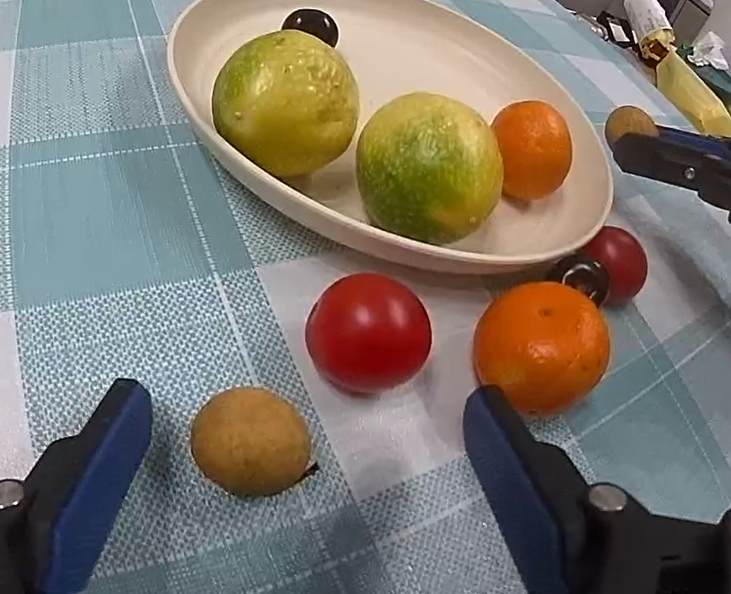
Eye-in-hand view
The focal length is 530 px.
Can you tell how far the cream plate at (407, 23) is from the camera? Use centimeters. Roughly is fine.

27 cm.

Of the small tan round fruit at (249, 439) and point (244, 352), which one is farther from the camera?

Point (244, 352).

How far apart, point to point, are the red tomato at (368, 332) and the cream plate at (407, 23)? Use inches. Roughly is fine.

9 in.

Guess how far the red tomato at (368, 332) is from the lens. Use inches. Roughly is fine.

5 in.

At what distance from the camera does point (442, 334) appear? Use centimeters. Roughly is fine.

17 cm.

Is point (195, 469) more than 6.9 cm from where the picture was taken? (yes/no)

Yes.

